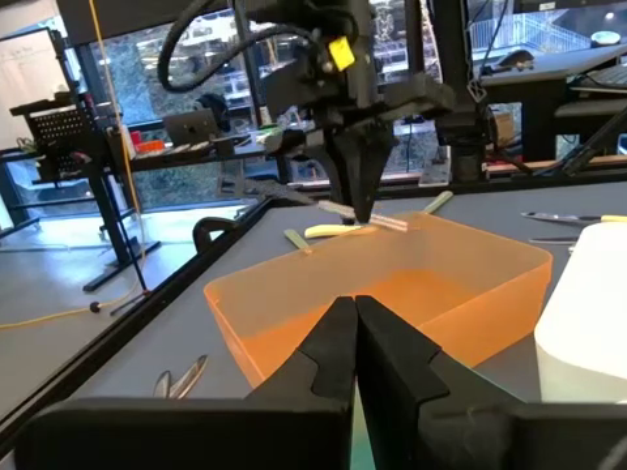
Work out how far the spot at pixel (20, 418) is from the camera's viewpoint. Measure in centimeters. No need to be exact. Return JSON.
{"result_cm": 35}
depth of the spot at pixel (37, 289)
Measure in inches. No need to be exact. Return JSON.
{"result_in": 119}
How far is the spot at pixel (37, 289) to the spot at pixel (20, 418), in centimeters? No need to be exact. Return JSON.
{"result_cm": 321}
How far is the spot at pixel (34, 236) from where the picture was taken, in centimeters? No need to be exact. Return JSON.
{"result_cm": 418}
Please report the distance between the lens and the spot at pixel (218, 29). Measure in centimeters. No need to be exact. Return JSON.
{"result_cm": 343}
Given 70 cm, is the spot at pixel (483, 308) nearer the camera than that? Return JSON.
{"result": true}
